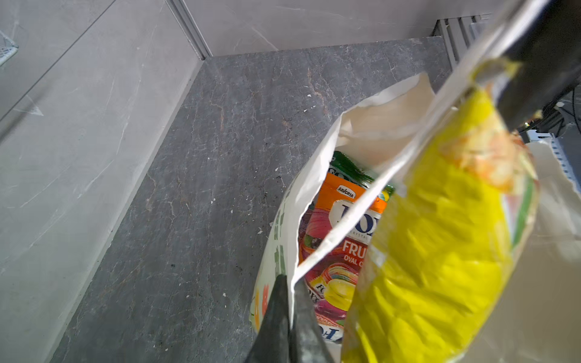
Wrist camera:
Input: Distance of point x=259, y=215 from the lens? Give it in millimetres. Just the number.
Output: 399
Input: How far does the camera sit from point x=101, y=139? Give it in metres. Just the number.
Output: 0.442
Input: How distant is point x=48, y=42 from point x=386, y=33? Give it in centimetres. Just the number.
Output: 76.6
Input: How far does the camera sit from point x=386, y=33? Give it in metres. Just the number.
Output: 0.595
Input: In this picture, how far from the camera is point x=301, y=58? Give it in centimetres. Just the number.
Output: 58.9
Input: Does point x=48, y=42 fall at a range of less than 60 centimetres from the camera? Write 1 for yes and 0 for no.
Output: 1
